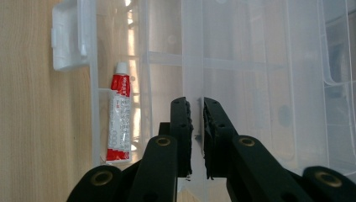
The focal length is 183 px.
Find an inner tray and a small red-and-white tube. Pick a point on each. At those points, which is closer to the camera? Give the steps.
Inner tray: pixel (190, 63), depth ≈ 13.1 cm
Small red-and-white tube: pixel (118, 117), depth ≈ 24.1 cm
Depths: 13.1 < 24.1
Answer: inner tray
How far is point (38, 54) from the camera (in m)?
0.22
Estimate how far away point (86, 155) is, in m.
0.23
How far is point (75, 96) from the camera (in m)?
0.23
